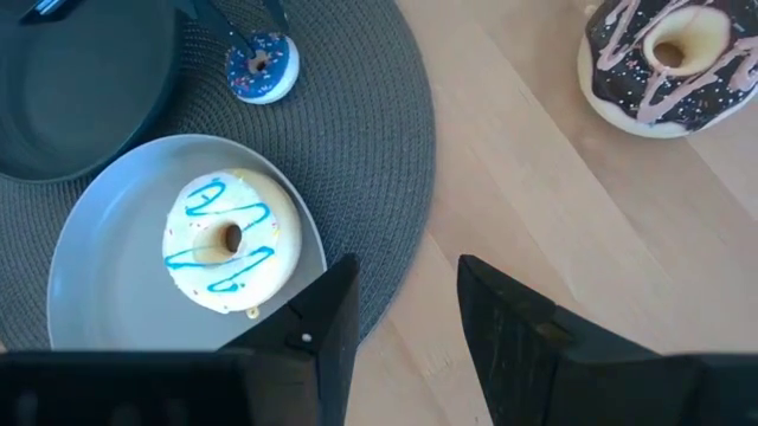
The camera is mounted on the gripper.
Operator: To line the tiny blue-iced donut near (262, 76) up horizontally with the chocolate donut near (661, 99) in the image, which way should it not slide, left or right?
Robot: Left.
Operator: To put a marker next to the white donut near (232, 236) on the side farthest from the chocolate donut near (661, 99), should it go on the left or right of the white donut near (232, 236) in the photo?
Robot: Left.
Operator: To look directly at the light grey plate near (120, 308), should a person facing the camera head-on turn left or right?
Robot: Right.
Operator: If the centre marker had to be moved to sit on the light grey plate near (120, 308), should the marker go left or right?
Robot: Left.
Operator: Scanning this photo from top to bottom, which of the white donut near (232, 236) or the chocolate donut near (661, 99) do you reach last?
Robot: The white donut.
